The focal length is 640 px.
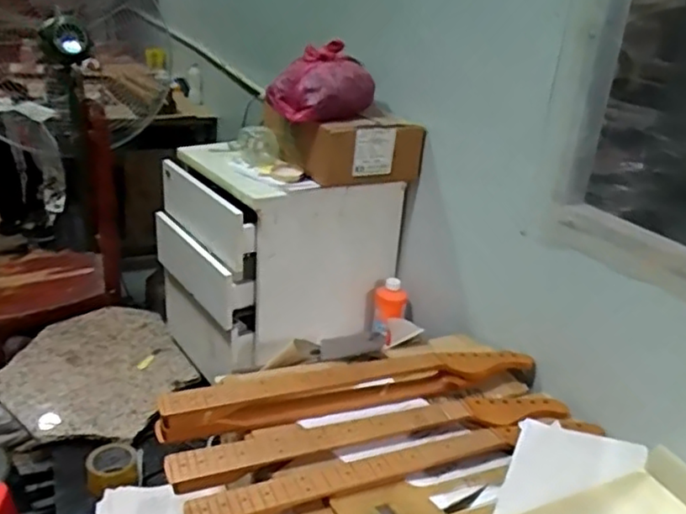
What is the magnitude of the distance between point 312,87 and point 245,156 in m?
0.29

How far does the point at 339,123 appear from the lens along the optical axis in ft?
4.15

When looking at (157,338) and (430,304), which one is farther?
(157,338)

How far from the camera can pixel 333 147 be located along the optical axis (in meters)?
1.26

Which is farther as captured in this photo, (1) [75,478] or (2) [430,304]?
(2) [430,304]

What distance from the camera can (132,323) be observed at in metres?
1.72

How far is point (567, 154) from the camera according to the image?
0.99 m

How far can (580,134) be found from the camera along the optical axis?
3.241 ft

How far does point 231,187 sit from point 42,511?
2.803 feet

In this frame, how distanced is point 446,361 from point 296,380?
283 millimetres

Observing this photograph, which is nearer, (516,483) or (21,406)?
(516,483)

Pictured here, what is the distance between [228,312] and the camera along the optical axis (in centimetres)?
131.0

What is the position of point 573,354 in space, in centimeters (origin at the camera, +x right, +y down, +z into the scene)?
(45.3, 19.2, 123.2)

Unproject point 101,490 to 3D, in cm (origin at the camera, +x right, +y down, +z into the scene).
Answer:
(-42.7, 41.3, 114.5)

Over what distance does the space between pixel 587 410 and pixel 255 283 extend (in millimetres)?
704

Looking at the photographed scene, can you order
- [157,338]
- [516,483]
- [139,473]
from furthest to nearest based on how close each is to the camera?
[157,338] → [139,473] → [516,483]

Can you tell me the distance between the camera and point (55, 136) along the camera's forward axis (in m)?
2.58

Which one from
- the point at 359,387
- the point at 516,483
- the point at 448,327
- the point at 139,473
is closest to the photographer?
the point at 516,483

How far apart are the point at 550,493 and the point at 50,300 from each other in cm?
160.1

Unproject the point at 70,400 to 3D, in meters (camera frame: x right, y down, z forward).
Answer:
(-0.599, 0.315, 1.426)

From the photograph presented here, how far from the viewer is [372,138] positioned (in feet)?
4.14

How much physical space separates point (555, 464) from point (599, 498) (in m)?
0.09

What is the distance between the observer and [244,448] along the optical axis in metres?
0.90
